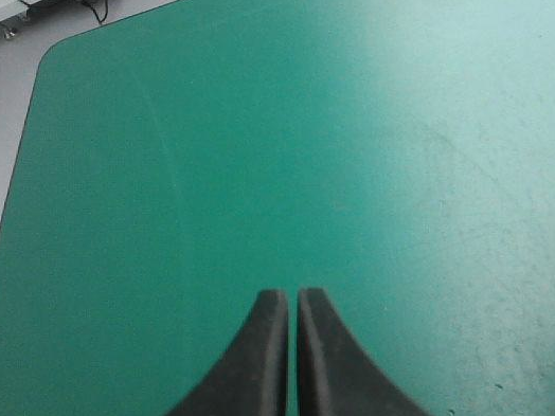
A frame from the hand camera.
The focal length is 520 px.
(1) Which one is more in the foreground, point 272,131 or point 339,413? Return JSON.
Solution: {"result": "point 339,413"}
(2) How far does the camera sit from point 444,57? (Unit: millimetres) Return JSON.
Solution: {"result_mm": 401}
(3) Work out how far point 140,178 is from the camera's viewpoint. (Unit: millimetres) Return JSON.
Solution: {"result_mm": 461}
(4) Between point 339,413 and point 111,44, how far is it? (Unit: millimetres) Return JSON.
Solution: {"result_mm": 561}
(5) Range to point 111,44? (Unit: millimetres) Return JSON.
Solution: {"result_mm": 561}
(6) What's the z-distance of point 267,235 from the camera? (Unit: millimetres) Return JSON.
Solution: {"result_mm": 389}
